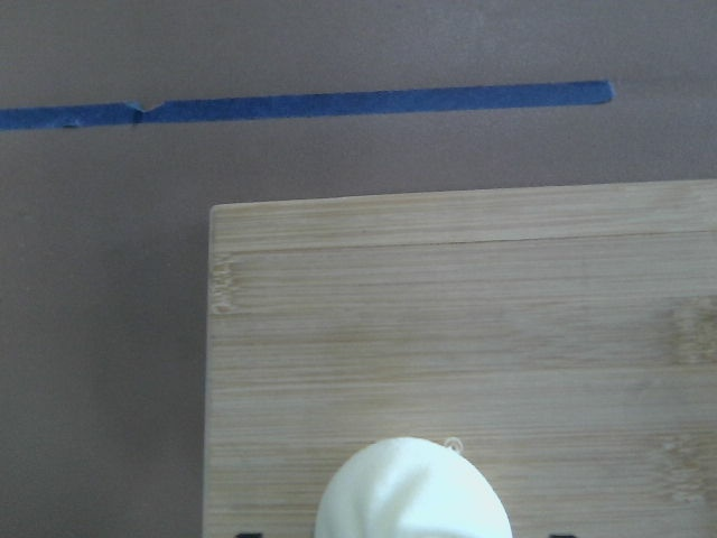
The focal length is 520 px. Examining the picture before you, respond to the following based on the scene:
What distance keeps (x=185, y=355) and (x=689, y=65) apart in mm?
236

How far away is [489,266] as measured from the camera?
7.33 inches

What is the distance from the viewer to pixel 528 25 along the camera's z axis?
219 millimetres

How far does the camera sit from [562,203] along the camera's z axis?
18.9cm

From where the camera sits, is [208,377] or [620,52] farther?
[620,52]

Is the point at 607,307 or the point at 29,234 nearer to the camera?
the point at 607,307

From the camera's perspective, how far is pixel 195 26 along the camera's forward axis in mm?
227

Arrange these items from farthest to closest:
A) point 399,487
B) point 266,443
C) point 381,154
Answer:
point 381,154 > point 266,443 > point 399,487

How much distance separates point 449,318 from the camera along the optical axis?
0.603 feet

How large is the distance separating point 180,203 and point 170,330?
0.052 meters

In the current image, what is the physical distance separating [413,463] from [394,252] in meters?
0.073

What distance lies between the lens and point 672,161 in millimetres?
206

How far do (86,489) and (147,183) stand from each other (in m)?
0.123

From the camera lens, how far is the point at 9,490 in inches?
7.85

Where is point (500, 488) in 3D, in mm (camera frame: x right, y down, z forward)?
(47, 74, 174)

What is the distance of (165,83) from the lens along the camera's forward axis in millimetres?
223

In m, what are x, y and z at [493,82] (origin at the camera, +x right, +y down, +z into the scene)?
(0.056, -0.077, 0.216)

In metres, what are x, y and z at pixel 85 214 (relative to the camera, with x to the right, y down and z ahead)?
(-0.114, -0.022, 0.216)

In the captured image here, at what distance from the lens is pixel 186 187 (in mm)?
215

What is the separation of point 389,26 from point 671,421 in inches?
7.37

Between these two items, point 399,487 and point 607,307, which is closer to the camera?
point 399,487

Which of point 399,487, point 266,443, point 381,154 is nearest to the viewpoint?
point 399,487

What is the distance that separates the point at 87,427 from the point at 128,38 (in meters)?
0.165
